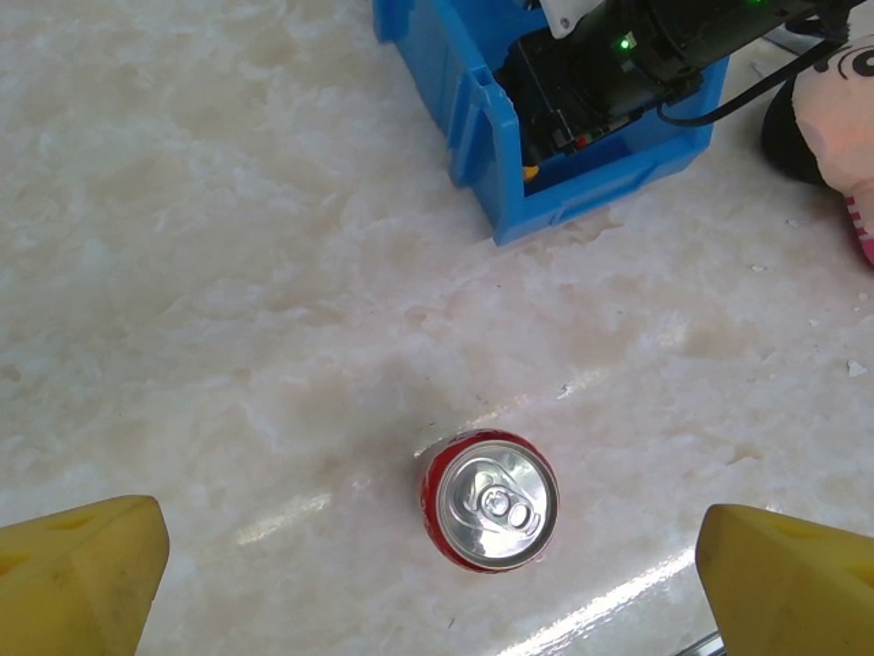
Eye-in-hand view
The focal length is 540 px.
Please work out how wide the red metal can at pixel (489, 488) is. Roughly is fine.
It's about 61 mm across.
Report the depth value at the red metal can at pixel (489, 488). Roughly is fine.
Maybe 236 mm.
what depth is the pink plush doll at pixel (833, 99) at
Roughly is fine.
Estimated at 343 mm.
